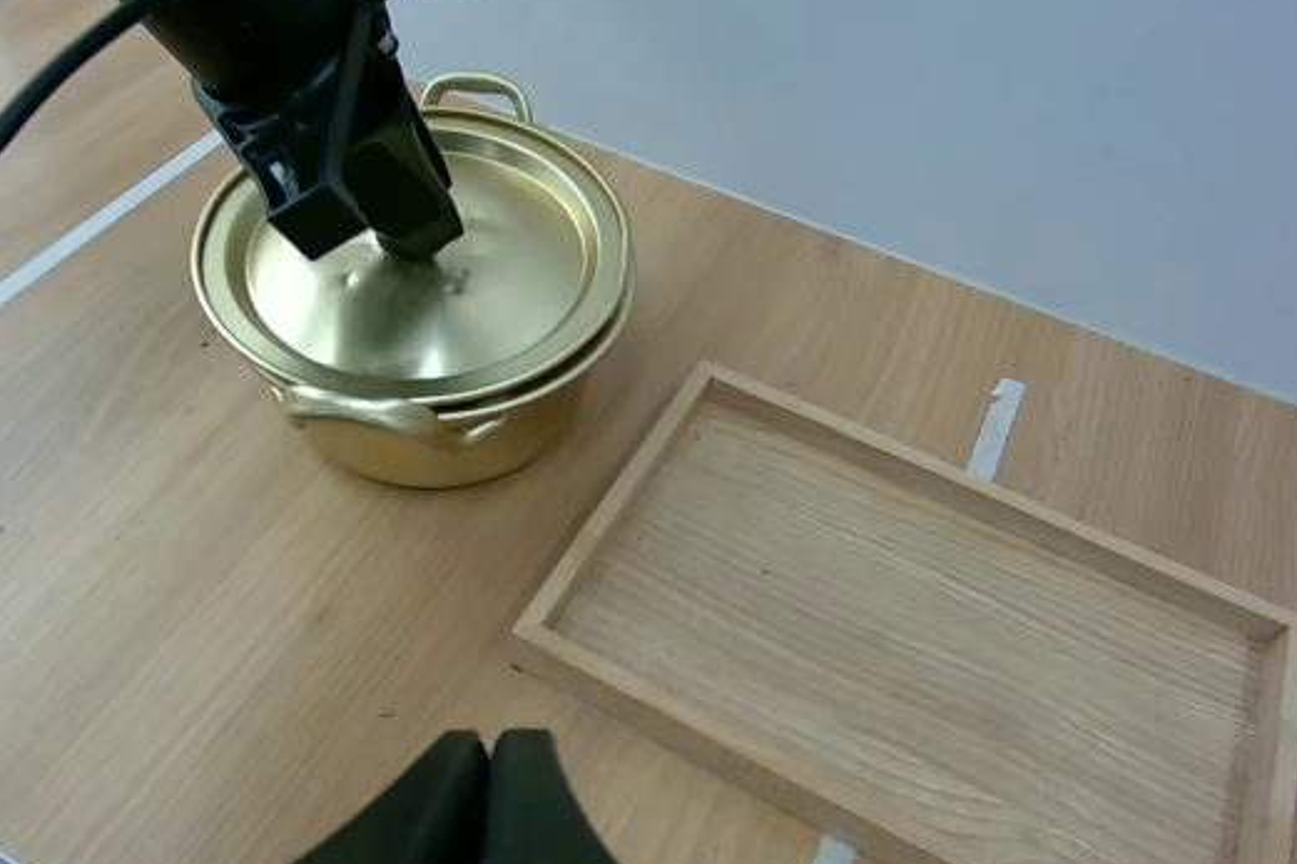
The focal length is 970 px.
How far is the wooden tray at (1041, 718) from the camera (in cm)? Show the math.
True span ≈ 25.8 cm
Edges: (615, 486), (1288, 844)
Span in the image = √((1288 - 615)² + (844 - 486)²) = 762 px
Depth = focal length · true span / span in the image = 970 · 25.8 / 762 = 32.8 cm
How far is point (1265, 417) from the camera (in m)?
0.459
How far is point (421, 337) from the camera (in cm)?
35.5
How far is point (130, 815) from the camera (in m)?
0.318
